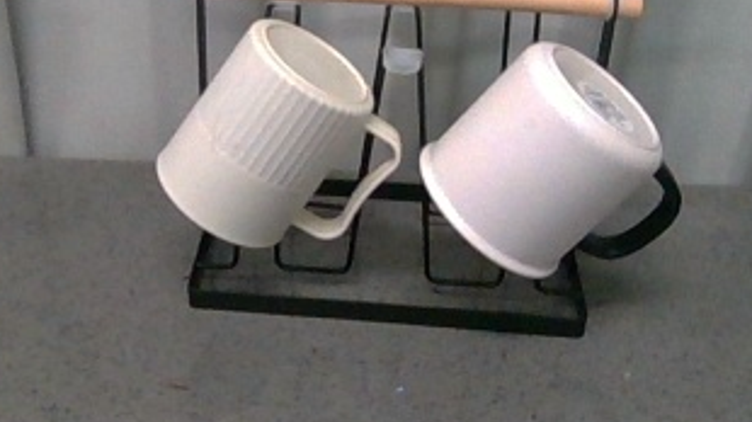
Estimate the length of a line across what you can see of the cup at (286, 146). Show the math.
Physical size: about 11.5 cm
Opposite edges: (221, 239), (348, 61)
Size in the image = sqrt((348 - 221)^2 + (239 - 61)^2) = 219 px
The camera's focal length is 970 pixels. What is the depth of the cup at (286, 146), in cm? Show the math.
Depth = focal length * physical size / size in the image = 970 * 11.5 / 219 = 50.9 cm
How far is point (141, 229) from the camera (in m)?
0.631
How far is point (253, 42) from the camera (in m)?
0.478
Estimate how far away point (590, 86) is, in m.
0.479
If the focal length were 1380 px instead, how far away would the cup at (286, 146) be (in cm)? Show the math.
Depth = focal length * physical size / size in the image = 1380 * 11.5 / 219 = 72.5 cm
